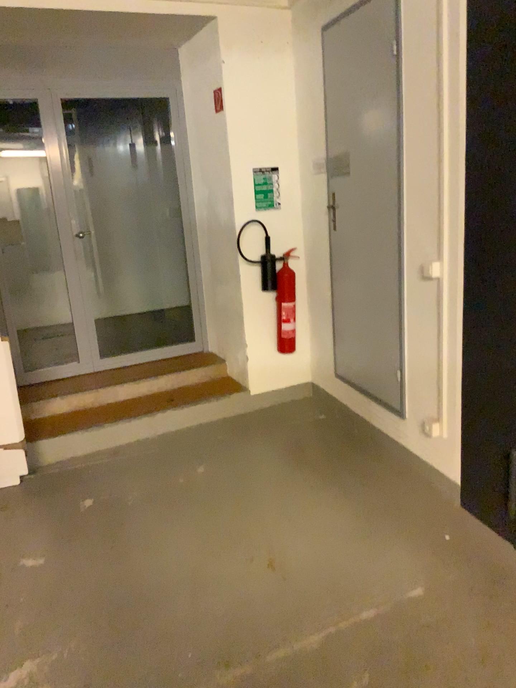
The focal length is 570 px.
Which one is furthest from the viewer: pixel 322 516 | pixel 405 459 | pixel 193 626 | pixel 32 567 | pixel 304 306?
pixel 304 306

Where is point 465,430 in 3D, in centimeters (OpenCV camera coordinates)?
(97, 43, 267)

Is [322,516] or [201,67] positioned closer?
[322,516]

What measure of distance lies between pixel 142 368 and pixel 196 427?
30.6 inches

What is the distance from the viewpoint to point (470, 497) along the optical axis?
265cm

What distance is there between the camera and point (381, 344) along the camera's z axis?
3.22 m

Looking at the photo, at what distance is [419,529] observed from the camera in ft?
8.74

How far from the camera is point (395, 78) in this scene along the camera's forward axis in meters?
2.73

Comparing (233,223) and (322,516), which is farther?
(233,223)

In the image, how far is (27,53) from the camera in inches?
147

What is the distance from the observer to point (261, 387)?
4.22m

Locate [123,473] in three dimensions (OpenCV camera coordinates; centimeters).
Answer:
(-79, 81, 342)

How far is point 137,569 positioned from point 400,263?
6.25 ft

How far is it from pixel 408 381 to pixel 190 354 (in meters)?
2.17

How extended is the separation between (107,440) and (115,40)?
2.61 m

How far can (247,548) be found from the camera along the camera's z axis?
8.56 ft

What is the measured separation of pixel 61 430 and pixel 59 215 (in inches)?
60.3

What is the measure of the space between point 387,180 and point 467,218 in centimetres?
65

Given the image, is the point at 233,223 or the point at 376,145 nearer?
the point at 376,145

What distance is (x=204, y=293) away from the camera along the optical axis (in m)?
4.54

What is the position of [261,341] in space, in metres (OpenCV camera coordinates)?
(0.03, 0.03, 4.12)

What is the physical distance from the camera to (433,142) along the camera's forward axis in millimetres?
2539

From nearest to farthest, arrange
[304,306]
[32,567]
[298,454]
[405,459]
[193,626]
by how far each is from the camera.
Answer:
1. [193,626]
2. [32,567]
3. [405,459]
4. [298,454]
5. [304,306]
